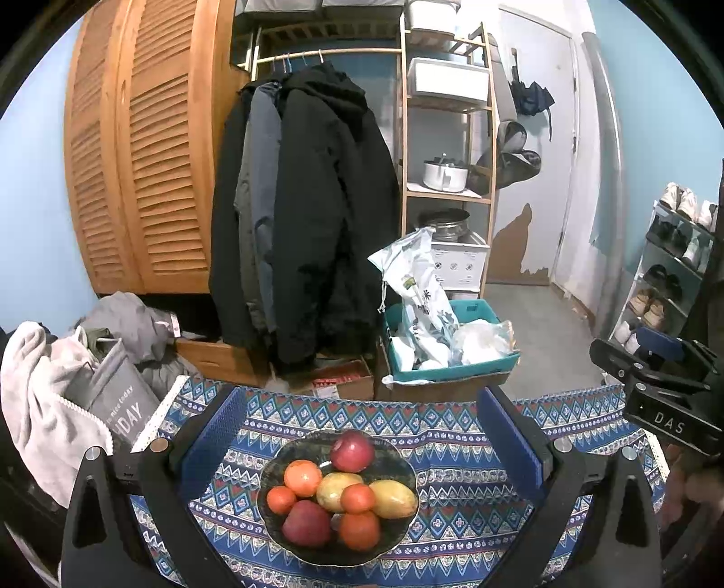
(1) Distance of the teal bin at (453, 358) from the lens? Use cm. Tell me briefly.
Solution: The depth of the teal bin at (453, 358) is 69 centimeters.
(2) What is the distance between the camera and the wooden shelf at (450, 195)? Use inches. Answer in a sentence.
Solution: From where the picture was taken, the wooden shelf at (450, 195) is about 30 inches away.
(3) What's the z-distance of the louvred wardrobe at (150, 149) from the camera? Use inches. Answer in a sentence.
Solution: Looking through the camera, the louvred wardrobe at (150, 149) is about 20 inches away.
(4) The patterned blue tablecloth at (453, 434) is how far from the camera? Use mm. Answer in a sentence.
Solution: Relative to the camera, the patterned blue tablecloth at (453, 434) sits at a depth of 439 millimeters.
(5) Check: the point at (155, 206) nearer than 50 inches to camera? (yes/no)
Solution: Yes.
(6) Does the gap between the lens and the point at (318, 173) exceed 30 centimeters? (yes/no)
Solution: Yes.
